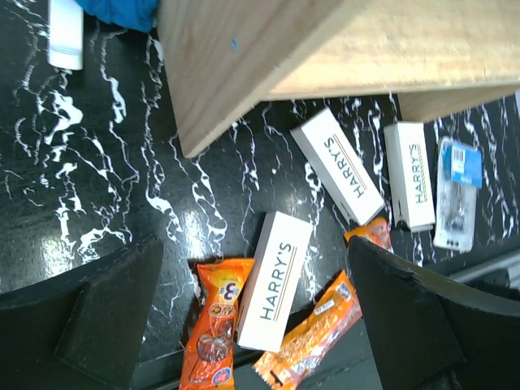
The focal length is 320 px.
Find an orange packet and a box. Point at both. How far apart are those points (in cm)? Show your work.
Orange packet: pixel (305, 344), depth: about 41.4 cm
Box: pixel (270, 290), depth: about 38.4 cm
Difference in the image plane: about 9.4 cm
Depth difference = 41.4 - 38.4 = 3.0 cm
Total distance = sqrt(difference in the image plane^2 + depth difference^2) = sqrt(9.4^2 + 3.0^2) = 9.9 cm
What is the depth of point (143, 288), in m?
0.121
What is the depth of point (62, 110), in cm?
33.9
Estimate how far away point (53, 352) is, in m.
0.067
